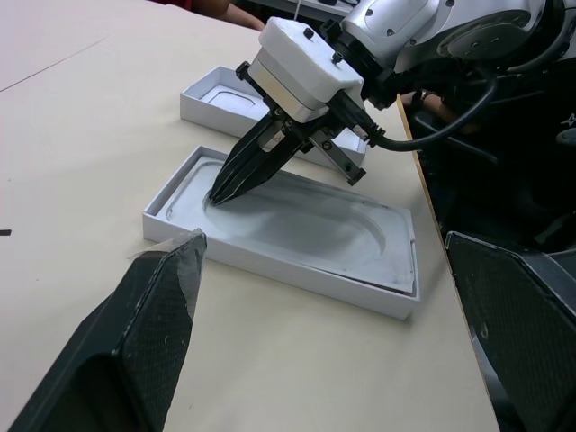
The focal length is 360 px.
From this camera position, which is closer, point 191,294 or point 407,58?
point 191,294

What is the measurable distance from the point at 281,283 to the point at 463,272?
5.09 inches

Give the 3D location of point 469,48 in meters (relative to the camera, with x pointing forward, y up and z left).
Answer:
(0.223, 0.107, -0.114)

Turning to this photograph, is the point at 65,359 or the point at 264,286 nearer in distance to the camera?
the point at 65,359

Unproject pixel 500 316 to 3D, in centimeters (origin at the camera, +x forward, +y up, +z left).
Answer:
(7.6, -2.1, -4.6)

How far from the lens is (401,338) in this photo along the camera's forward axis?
20.0 cm

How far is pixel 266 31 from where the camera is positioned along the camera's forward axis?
18.0 cm

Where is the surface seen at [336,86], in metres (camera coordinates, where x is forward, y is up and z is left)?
(0.179, 0.065, -0.024)

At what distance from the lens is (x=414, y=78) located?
245 mm

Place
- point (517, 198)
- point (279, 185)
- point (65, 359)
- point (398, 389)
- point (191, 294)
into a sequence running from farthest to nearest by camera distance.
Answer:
point (517, 198)
point (279, 185)
point (398, 389)
point (191, 294)
point (65, 359)

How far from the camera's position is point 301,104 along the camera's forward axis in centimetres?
19.1

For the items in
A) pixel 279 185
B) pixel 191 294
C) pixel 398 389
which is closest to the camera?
pixel 191 294

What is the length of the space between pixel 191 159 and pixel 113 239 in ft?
0.270

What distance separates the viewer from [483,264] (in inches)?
3.28

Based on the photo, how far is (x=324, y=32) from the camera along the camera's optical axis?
0.725 feet

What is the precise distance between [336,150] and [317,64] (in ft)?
0.229

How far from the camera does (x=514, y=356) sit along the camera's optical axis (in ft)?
0.236

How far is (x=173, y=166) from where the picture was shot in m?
0.265

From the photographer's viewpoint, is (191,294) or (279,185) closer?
(191,294)

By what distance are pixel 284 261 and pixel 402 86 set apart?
0.149m

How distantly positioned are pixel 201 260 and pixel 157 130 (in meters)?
0.231

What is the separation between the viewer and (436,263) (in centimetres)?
25.6

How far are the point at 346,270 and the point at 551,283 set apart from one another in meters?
0.155
